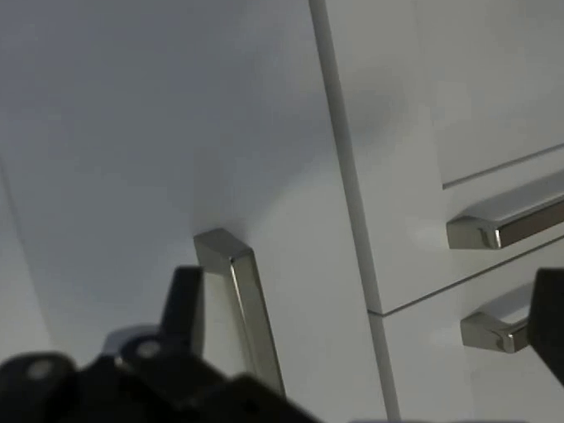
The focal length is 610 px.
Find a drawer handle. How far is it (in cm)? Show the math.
Location: (250, 319)
Endpoints: (213, 229), (284, 387)
Size in the image = √((284 − 213)² + (387 − 229)²) = 173 px
Actual size ≈ 7.7 cm
Depth = focal length × actual size ÷ size in the image = 610 × 7.7 ÷ 173 = 27.2 cm
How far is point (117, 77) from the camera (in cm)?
26.0
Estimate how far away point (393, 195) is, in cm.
33.4
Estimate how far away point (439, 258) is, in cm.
35.2
